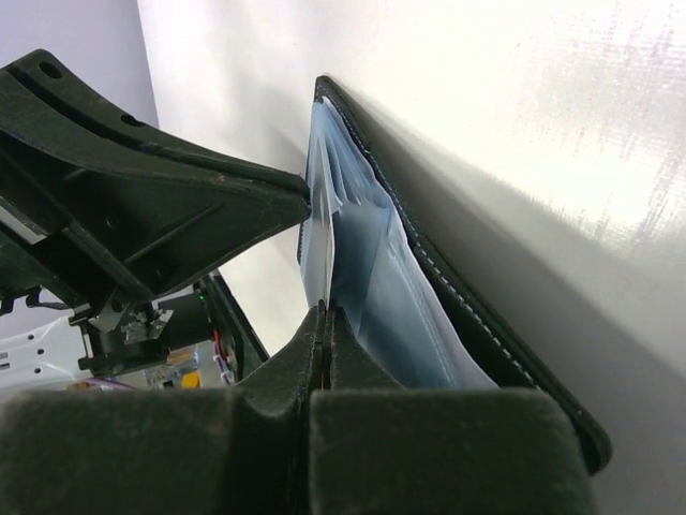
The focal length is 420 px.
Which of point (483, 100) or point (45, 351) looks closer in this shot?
point (483, 100)

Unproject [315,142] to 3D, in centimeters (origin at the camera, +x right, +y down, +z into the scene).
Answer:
(-1.2, -4.5, 16.2)

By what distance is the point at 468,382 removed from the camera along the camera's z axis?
0.319 feet

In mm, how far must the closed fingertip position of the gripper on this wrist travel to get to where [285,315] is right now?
146

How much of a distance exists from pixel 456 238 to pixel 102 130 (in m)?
0.143

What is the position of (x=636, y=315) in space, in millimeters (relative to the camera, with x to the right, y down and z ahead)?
(59, 11, 84)

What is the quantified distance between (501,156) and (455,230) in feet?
0.089

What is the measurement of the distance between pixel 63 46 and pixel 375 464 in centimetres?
70.9

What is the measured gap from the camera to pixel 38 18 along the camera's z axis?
0.529 m

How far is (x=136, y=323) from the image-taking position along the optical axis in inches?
18.15

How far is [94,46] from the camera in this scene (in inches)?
22.37

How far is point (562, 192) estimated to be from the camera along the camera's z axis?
0.302 ft

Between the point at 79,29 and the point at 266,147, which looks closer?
the point at 266,147

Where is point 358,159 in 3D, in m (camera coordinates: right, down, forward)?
(0.004, -0.033, 0.140)

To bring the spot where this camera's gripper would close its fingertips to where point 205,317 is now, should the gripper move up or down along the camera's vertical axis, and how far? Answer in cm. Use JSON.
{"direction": "down", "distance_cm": 4.9}

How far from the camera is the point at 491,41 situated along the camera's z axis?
0.325 ft

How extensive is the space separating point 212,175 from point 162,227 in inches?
1.31

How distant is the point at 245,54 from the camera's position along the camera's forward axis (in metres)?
0.241

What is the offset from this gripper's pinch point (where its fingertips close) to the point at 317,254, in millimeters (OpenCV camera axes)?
(-5, -22, 16)

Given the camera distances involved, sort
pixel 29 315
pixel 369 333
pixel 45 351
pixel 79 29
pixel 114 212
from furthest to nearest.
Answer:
pixel 29 315
pixel 79 29
pixel 45 351
pixel 114 212
pixel 369 333

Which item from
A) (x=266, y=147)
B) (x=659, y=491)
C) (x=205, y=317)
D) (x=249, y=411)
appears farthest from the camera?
(x=205, y=317)

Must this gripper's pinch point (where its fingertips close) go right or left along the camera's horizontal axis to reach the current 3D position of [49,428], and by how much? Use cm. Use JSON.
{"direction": "left", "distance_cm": 1.7}

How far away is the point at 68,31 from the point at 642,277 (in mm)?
699

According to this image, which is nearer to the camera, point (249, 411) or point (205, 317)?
point (249, 411)

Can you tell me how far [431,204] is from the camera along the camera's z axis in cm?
13.1

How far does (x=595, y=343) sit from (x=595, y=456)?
23 millimetres

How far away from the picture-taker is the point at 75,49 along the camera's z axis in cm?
55.9
